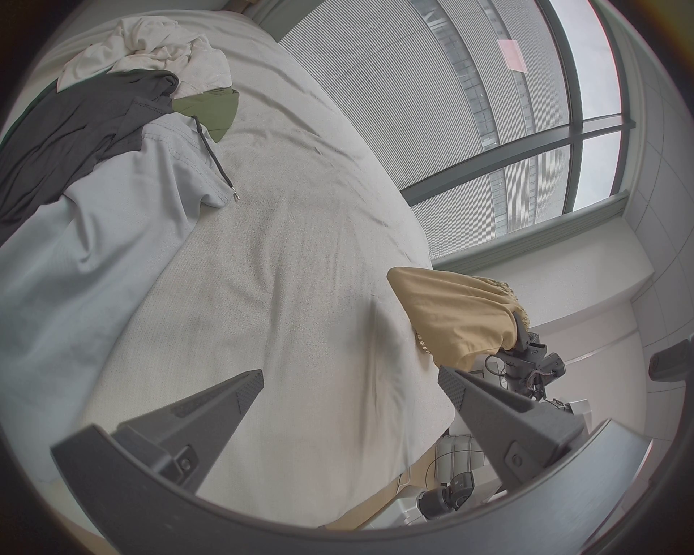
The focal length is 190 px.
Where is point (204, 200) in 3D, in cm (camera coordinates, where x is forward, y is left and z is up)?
(16.6, 15.8, 8.5)

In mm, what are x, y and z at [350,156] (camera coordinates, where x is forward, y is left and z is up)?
(580, -9, 421)

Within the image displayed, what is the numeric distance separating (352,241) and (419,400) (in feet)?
1.671

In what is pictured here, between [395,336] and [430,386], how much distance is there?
0.330 metres

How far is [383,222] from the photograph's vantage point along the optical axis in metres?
0.645

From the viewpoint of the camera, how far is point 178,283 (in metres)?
0.142

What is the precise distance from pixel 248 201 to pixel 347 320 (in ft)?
0.839

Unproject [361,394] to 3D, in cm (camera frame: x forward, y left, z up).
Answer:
(30.5, -2.5, -21.1)

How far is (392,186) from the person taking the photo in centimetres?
106.0

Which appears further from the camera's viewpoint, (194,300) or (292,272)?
(292,272)

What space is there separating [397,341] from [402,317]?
9.6 cm

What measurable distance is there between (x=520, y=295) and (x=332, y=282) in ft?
6.808

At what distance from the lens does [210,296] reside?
16.6cm

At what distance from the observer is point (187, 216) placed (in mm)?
153

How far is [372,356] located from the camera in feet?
1.204

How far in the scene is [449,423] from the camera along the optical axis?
722mm

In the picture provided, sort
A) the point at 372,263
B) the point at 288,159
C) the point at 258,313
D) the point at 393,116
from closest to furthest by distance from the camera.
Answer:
the point at 258,313 → the point at 288,159 → the point at 372,263 → the point at 393,116

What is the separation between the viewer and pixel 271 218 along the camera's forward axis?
10.26 inches

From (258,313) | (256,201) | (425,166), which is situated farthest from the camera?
(425,166)

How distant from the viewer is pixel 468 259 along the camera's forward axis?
1.690 metres

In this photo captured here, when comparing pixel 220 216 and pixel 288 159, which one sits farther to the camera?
pixel 288 159

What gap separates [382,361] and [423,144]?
1.376m

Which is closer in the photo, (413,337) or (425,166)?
(413,337)
